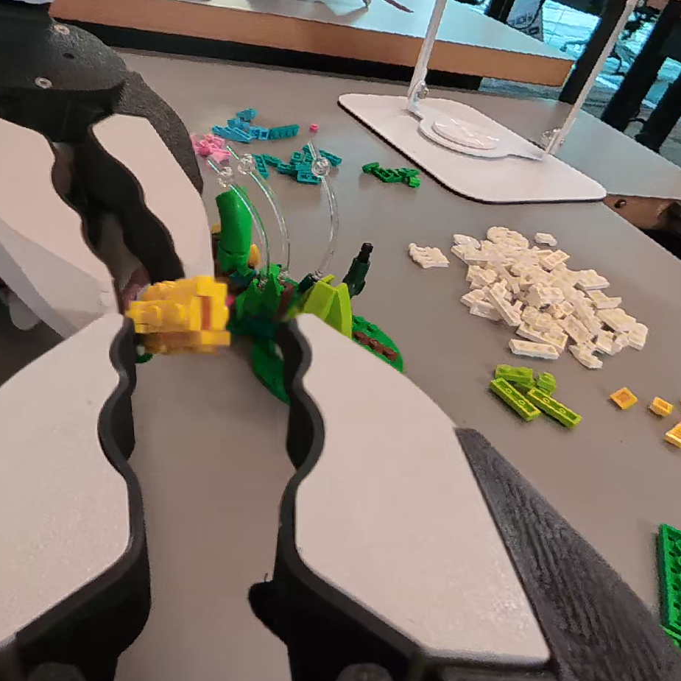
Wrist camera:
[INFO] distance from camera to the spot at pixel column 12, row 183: 0.15 meters
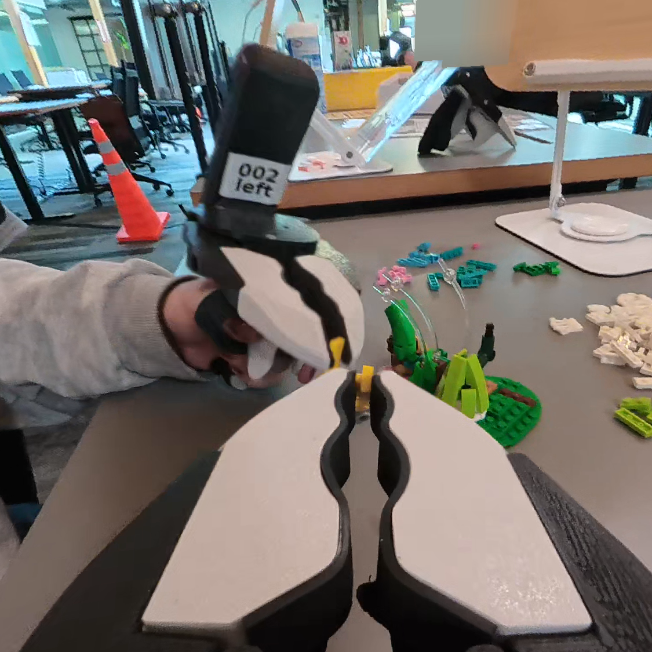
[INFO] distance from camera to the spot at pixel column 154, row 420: 0.32 meters
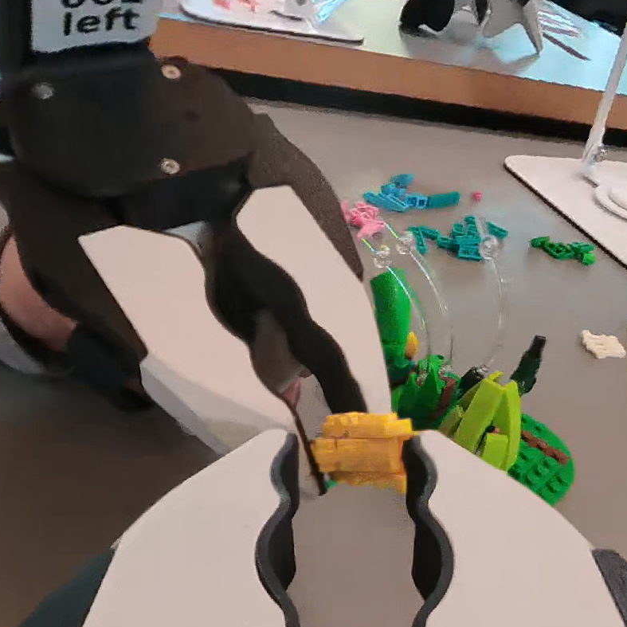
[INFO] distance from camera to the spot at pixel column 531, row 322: 0.38 meters
